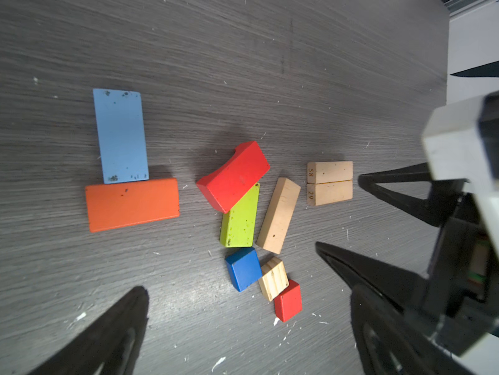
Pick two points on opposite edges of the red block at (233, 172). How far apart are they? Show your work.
True size ≈ 3.1 cm
Endpoints: (225, 163), (248, 190)
Size in pixels = √((248 - 225)² + (190 - 163)²) = 35 px
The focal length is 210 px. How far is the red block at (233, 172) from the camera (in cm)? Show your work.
Depth = focal length × true size / size in pixels = 210 × 3.1 / 35 = 18.6 cm
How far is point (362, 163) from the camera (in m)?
0.328
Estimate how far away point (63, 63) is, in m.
0.142
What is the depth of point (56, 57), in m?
0.140
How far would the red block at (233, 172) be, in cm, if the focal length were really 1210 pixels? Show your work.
Depth = focal length × true size / size in pixels = 1210 × 3.1 / 35 = 107.2 cm
